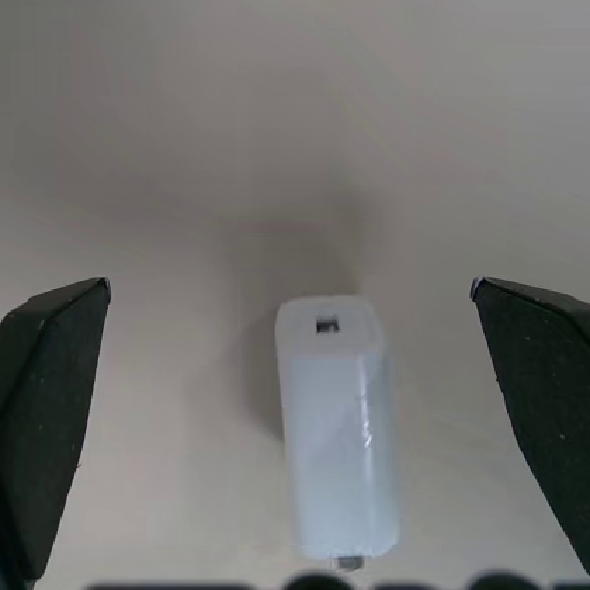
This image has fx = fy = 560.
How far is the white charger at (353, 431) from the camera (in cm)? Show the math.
Physical span ≈ 2.2 cm
Edge pixels: (284, 438), (392, 428)
Apparent span = sqrt((392 - 284)^2 + (438 - 428)^2) = 108 px
Depth = focal length * physical span / apparent span = 560 * 2.2 / 108 = 11.4 cm
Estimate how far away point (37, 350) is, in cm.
7.0
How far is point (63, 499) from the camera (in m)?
0.076
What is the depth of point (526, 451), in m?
0.087
